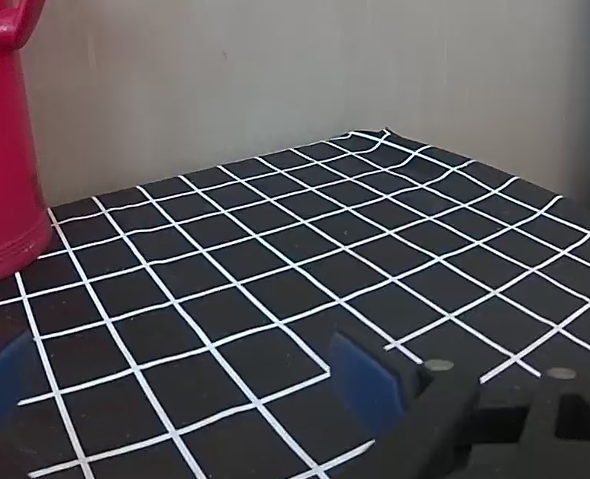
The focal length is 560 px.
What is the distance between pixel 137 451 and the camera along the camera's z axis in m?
0.208

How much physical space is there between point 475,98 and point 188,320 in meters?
0.556

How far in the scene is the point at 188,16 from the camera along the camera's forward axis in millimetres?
454

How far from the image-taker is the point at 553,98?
2.700 feet

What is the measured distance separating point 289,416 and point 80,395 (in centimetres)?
9.3

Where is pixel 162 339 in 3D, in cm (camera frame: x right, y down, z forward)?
(-6.5, 5.0, 27.6)

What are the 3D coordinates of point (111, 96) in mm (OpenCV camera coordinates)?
(-150, -118, 441)

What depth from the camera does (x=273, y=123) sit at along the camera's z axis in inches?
21.28

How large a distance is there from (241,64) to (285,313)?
0.284m

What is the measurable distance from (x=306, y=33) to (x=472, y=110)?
0.287 metres

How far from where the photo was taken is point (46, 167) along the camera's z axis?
0.430m

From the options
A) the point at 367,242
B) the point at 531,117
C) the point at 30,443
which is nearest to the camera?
the point at 30,443

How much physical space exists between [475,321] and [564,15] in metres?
0.716

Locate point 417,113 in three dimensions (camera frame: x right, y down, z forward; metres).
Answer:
(0.148, -0.145, 0.650)

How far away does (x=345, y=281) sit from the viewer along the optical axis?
12.83 inches

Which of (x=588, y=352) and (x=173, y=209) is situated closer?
(x=588, y=352)

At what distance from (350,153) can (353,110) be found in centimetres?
8.7

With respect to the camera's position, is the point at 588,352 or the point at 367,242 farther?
the point at 367,242

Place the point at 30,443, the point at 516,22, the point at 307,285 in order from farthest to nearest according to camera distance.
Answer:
the point at 516,22 → the point at 307,285 → the point at 30,443

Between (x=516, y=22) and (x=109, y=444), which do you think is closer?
(x=109, y=444)

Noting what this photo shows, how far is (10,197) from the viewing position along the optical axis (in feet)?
1.045

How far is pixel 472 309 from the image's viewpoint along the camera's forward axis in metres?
0.298

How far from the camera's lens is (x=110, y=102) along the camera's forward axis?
44.2cm
